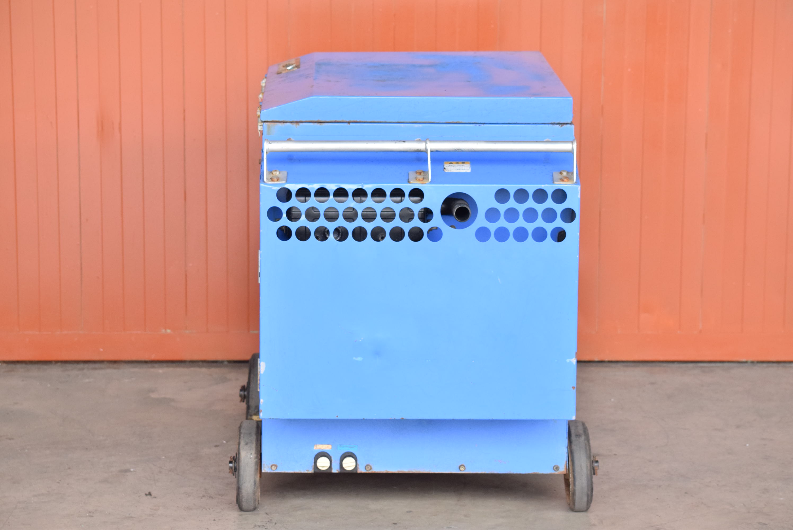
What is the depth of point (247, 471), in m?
5.615
